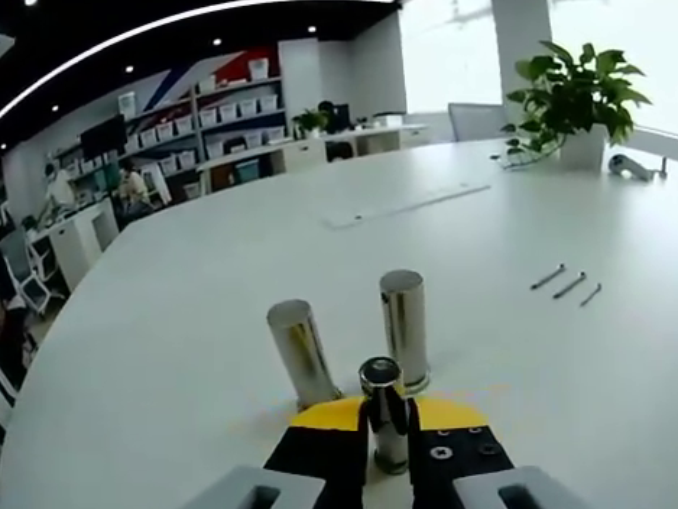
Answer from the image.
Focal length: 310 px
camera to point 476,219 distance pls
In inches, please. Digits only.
14.2
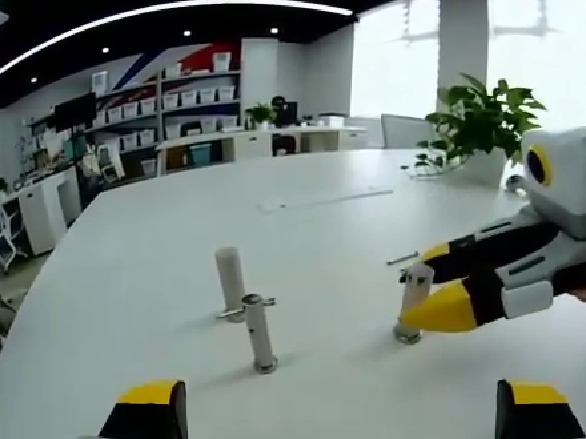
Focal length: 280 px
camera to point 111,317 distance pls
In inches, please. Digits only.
9.6
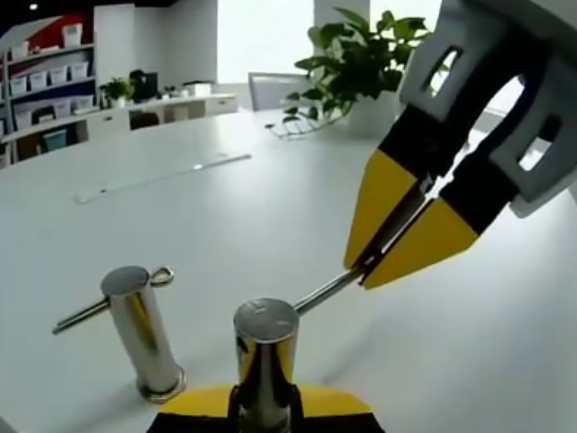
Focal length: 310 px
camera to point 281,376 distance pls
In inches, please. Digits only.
3.6
